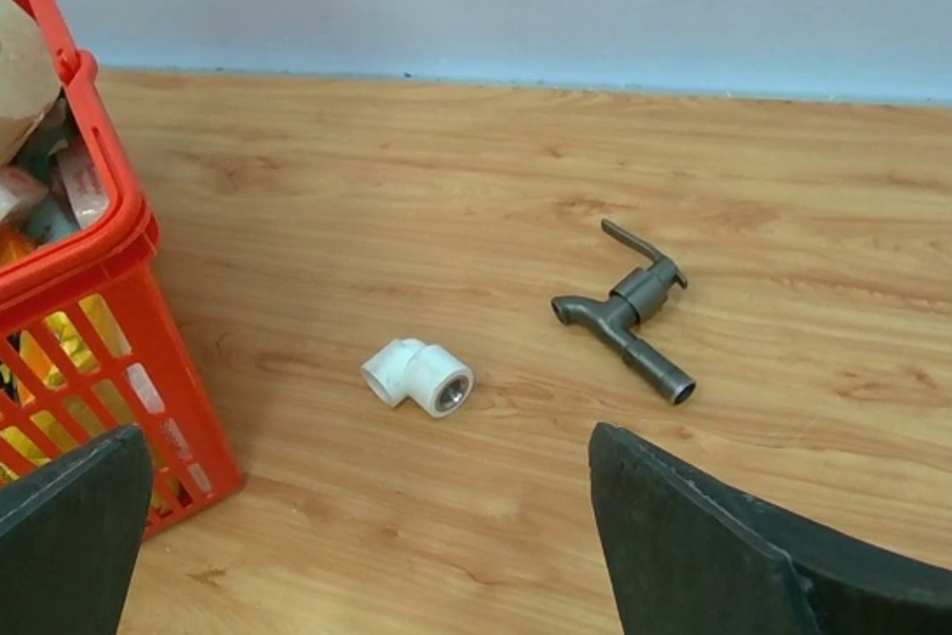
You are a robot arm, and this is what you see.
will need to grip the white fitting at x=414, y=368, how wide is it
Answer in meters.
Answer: 0.035 meters.
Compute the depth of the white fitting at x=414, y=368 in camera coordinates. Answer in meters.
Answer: 0.469 meters.
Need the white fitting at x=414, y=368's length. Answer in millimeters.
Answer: 70 millimeters.
